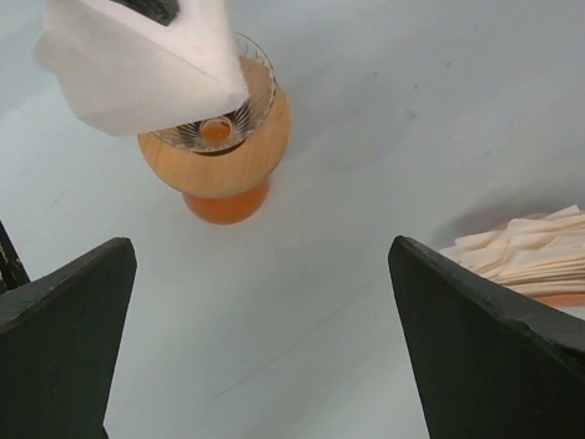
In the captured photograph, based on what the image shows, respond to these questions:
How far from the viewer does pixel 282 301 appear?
0.478m

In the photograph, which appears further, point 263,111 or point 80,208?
point 80,208

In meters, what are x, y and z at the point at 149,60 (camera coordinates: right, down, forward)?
(-0.075, -0.083, 0.247)

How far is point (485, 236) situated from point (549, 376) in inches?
14.79

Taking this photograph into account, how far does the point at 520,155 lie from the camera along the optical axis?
0.528 metres

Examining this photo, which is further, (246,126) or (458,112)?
(458,112)

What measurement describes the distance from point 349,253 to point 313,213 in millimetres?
54

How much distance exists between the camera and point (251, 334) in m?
0.469

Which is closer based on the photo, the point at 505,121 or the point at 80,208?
the point at 80,208

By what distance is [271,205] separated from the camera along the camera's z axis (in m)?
0.504

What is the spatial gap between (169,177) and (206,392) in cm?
21.1

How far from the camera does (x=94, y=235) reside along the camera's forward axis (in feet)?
1.603

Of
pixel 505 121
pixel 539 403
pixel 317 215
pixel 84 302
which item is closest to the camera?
pixel 539 403

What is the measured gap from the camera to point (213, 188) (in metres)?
0.360

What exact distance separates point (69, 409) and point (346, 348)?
390mm

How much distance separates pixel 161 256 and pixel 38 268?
12.5cm

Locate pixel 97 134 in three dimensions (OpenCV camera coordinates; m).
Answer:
(-0.214, -0.093, 0.519)

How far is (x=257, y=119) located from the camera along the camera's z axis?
1.229ft

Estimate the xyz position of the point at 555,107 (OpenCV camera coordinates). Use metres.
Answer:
(0.290, -0.123, 0.544)

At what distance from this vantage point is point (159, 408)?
0.448 meters

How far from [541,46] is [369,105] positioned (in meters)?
0.217

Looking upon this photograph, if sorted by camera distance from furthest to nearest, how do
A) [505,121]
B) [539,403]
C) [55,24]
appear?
[505,121] > [55,24] > [539,403]

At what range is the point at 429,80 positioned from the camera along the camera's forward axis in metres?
0.549
